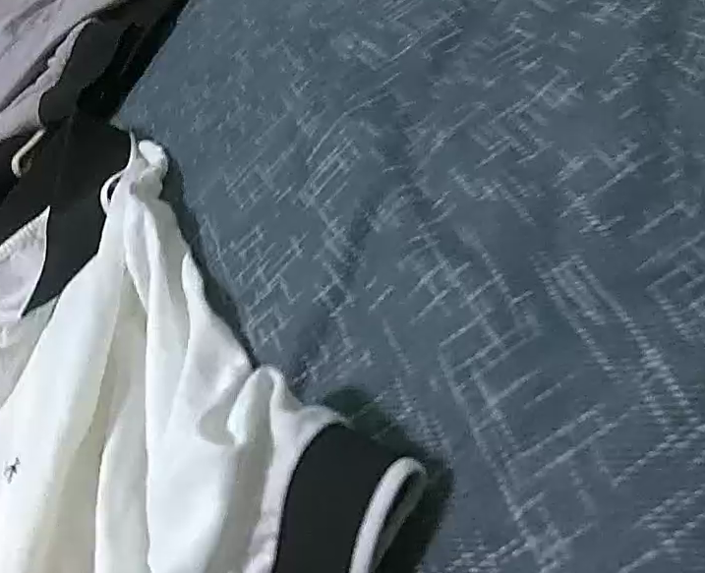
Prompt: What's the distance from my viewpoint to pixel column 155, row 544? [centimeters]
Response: 12.2 centimetres

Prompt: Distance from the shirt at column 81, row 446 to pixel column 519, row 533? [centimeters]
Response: 13.5 centimetres

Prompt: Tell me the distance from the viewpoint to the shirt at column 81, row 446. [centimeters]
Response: 17.0 centimetres

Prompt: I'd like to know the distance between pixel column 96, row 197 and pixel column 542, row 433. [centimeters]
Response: 22.3 centimetres

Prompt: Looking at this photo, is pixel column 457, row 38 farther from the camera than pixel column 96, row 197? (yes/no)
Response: no

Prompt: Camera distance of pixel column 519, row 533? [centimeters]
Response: 10.2 centimetres

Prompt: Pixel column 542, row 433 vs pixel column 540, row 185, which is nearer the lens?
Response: pixel column 542, row 433

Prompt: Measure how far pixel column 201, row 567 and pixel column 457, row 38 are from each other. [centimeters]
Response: 17.0 centimetres

